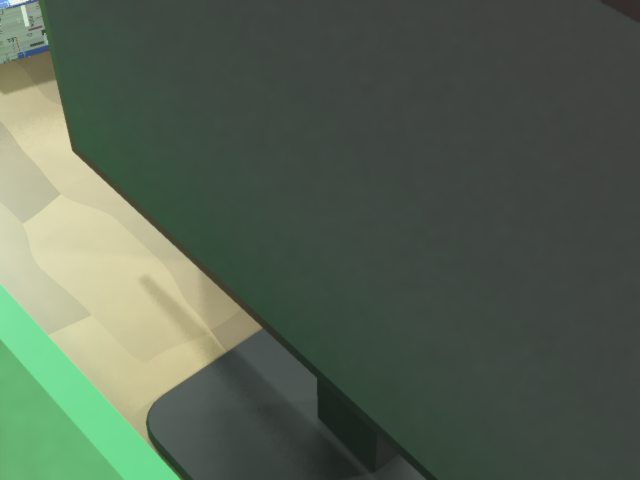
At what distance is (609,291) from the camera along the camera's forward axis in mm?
431

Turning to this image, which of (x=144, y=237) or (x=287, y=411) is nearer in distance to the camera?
(x=287, y=411)

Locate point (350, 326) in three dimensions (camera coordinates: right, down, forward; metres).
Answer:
(0.016, 0.047, 0.617)

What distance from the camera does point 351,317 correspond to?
2.003ft

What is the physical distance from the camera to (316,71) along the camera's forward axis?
515 millimetres

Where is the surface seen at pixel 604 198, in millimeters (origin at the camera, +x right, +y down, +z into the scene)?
(101, -15, 407)

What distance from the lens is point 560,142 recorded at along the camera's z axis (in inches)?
16.17

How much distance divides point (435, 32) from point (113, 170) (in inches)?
15.49

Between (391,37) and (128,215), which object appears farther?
(128,215)

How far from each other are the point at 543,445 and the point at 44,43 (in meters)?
0.663

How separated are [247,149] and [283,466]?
0.726 ft

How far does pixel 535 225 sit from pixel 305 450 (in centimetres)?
32.7

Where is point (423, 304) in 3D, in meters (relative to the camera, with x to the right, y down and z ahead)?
(0.049, 0.031, 0.544)

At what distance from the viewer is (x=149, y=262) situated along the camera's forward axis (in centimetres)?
85.2

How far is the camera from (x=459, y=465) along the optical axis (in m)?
0.599

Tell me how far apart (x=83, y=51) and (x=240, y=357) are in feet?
0.746

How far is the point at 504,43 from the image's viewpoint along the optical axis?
1.337 feet

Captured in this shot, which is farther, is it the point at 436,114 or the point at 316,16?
the point at 316,16

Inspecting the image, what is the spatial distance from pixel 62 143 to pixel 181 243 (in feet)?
0.794

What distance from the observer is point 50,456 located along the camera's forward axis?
0.664m

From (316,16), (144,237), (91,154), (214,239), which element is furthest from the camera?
(144,237)

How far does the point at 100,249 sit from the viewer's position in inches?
33.90

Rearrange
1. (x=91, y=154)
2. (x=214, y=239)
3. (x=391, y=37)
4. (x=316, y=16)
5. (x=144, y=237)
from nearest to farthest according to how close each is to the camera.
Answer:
(x=391, y=37) < (x=316, y=16) < (x=214, y=239) < (x=91, y=154) < (x=144, y=237)
